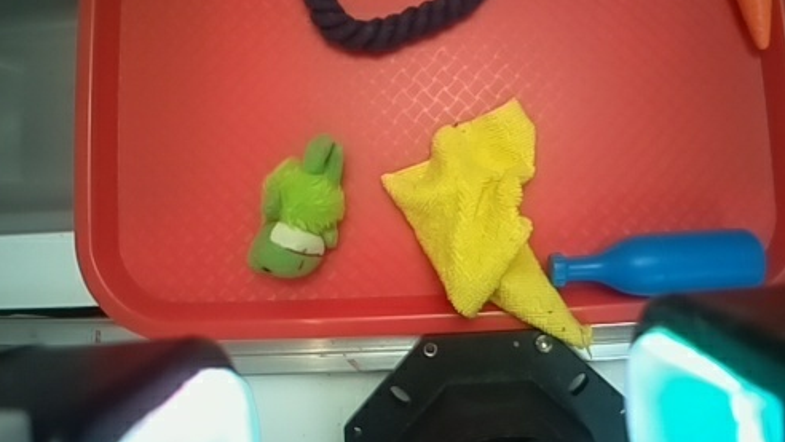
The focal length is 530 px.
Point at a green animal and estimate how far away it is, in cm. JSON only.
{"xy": [299, 213], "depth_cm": 26.4}
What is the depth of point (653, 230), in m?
0.294
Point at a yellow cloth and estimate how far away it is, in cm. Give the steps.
Position in the image: (481, 203)
Opposite edges: (447, 127), (524, 323)
Span in pixels = √((524 - 447)² + (323 - 127)²) = 211 px
Real span ≈ 10.8 cm
Distance = focal length · real span / span in pixels = 530 · 10.8 / 211 = 27.1 cm
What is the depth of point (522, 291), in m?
0.258
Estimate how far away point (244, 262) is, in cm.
28.9
